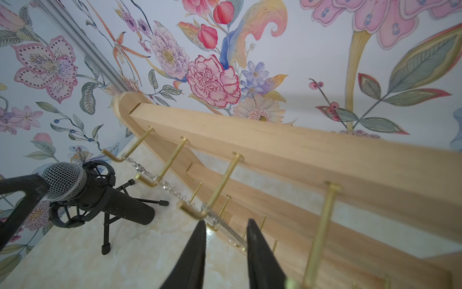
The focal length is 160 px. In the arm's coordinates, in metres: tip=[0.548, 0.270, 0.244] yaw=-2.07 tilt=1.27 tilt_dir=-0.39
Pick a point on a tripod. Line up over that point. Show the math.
Tripod: pixel (162, 203)
Spot straight below the gripper: (226, 230)
Offset right in the picture ≈ -0.235 m
Offset up in the picture ≈ 0.142 m
Picture right, in the arm's axes = (cos(yaw), sin(yaw)) = (cos(-2.07), sin(-2.07)) = (-0.479, -0.878)
Picture up, in the arm's axes = (-sin(yaw), cos(yaw)) = (0.878, -0.479)
Move = offset right × picture right + offset up × picture up = -0.235 × (-0.479, -0.878) + 0.142 × (0.878, -0.479) = (0.237, 0.138) m
New position = tip + move = (0.548, 0.270) + (0.237, 0.138) = (0.785, 0.408) m
Length of the move = √(0.237² + 0.138²) = 0.274 m
Already lined up (within 0.02 m)? 0.274 ≥ 0.02, so no
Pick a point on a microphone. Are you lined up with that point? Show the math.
Microphone: pixel (80, 188)
Spot straight below the gripper: (226, 230)
Offset right in the picture ≈ -0.235 m
Offset up in the picture ≈ 0.086 m
Picture right, in the arm's axes = (cos(yaw), sin(yaw)) = (cos(-2.07), sin(-2.07)) = (-0.479, -0.878)
Picture up, in the arm's axes = (-sin(yaw), cos(yaw)) = (0.878, -0.479)
Move = offset right × picture right + offset up × picture up = -0.235 × (-0.479, -0.878) + 0.086 × (0.878, -0.479) = (0.188, 0.165) m
New position = tip + move = (0.548, 0.270) + (0.188, 0.165) = (0.736, 0.435) m
Length of the move = √(0.188² + 0.165²) = 0.250 m
Lined up (within 0.02 m)? 0.250 ≥ 0.02, so no
